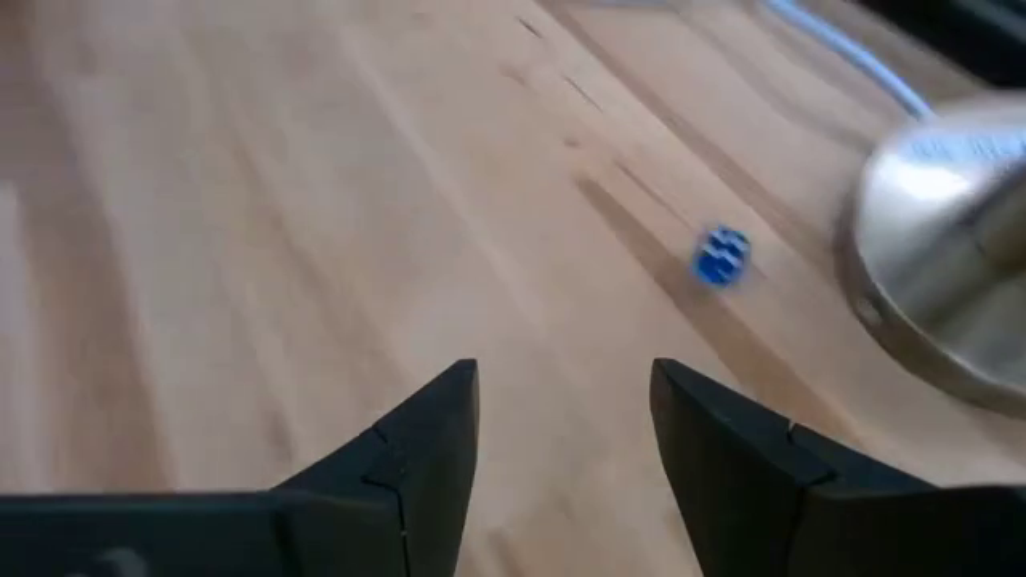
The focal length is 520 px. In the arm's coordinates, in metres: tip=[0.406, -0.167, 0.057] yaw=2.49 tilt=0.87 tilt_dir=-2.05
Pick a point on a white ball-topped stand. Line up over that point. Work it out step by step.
White ball-topped stand: pixel (946, 225)
Going straight down, the gripper lands at: (599, 443)
Gap right in the picture ≈ 0.113 m
Gap up in the picture ≈ 0.057 m
Picture right, in the arm's axes = (cos(yaw), sin(yaw)) = (cos(2.49), sin(2.49)) = (-0.795, 0.606)
Picture up, in the arm's axes = (-sin(yaw), cos(yaw)) = (-0.606, -0.795)
Move = gap right × picture right + gap up × picture up = 0.113 × (-0.795, 0.606) + 0.057 × (-0.606, -0.795) = (-0.124, 0.023) m
New position = tip + move = (0.406, -0.167) + (-0.124, 0.023) = (0.282, -0.144) m
Length of the move = √((-0.124)² + 0.023²) = 0.126 m
Already lined up (within 0.02 m)? 0.126 ≥ 0.02, so no
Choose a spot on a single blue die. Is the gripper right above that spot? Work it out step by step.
Single blue die: pixel (720, 255)
Going straight down, the gripper lands at: (599, 443)
Gap right in the picture ≈ 0.046 m
Gap up in the picture ≈ 0.059 m
Picture right, in the arm's axes = (cos(yaw), sin(yaw)) = (cos(2.49), sin(2.49)) = (-0.795, 0.606)
Picture up, in the arm's axes = (-sin(yaw), cos(yaw)) = (-0.606, -0.795)
Move = gap right × picture right + gap up × picture up = 0.046 × (-0.795, 0.606) + 0.059 × (-0.606, -0.795) = (-0.072, -0.019) m
New position = tip + move = (0.406, -0.167) + (-0.072, -0.019) = (0.334, -0.186) m
Length of the move = √((-0.072)² + (-0.019)²) = 0.074 m
Lined up (within 0.02 m)? 0.074 ≥ 0.02, so no
